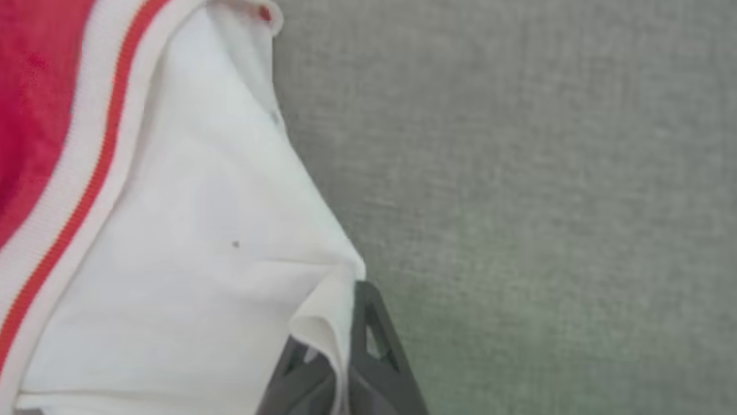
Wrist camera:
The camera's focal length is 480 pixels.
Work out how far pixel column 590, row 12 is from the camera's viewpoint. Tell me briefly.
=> Measured from the camera, pixel column 590, row 12 is 14.9 centimeters away.
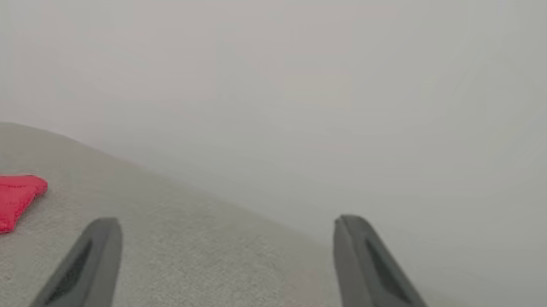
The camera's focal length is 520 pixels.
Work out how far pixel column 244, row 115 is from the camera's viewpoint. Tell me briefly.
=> Measured from the camera, pixel column 244, row 115 is 60.9 centimeters away.
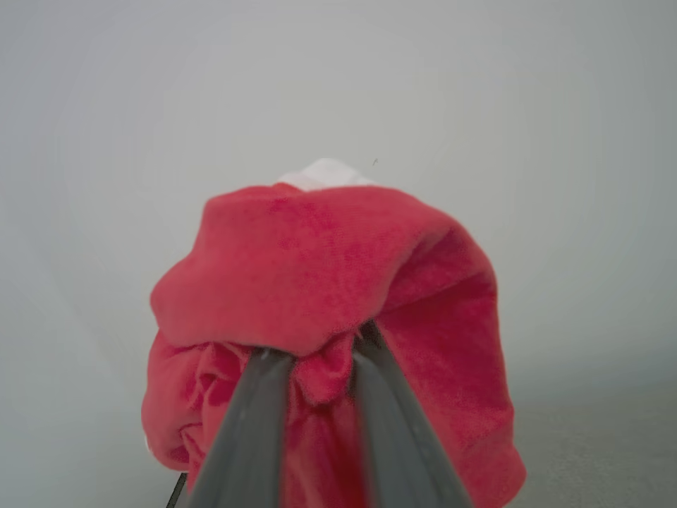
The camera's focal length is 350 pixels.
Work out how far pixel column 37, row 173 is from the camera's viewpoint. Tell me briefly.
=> Measured from the camera, pixel column 37, row 173 is 48.4 centimeters away.
